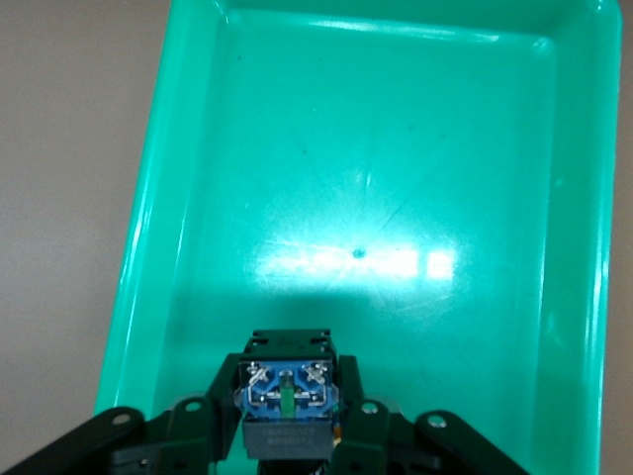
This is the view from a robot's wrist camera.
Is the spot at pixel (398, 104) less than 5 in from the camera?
No
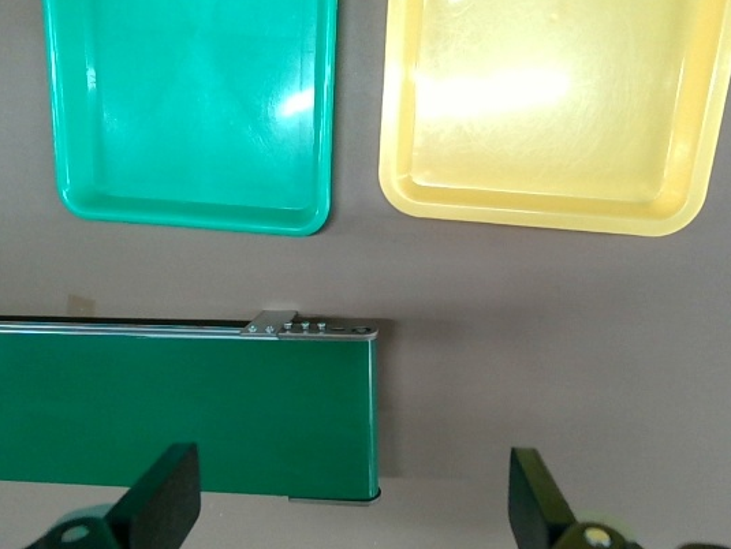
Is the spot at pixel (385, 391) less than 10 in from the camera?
No
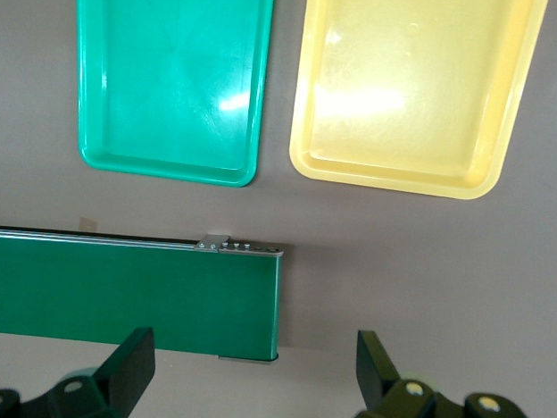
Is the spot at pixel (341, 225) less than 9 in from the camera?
No
